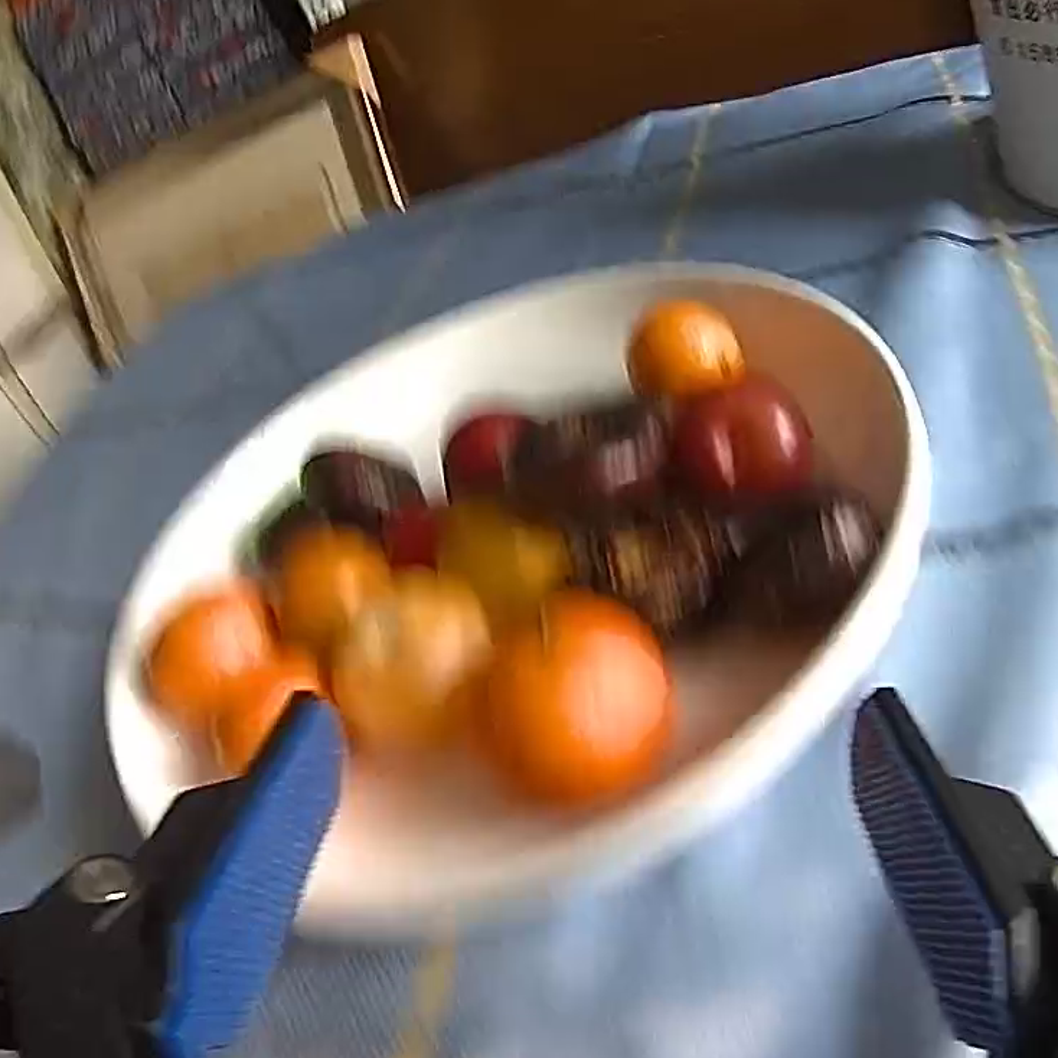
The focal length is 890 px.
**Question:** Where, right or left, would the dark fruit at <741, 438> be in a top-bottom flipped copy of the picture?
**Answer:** Right

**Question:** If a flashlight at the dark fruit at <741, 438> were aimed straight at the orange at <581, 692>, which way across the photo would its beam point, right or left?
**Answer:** Left

